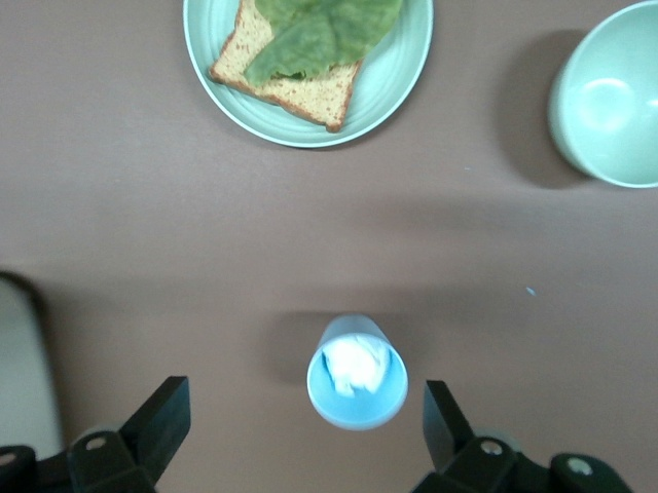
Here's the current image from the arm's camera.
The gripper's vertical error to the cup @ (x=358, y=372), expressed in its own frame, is 6 centimeters down.
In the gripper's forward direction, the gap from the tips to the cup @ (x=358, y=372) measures 17 centimeters.
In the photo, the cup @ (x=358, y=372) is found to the right of the gripper.
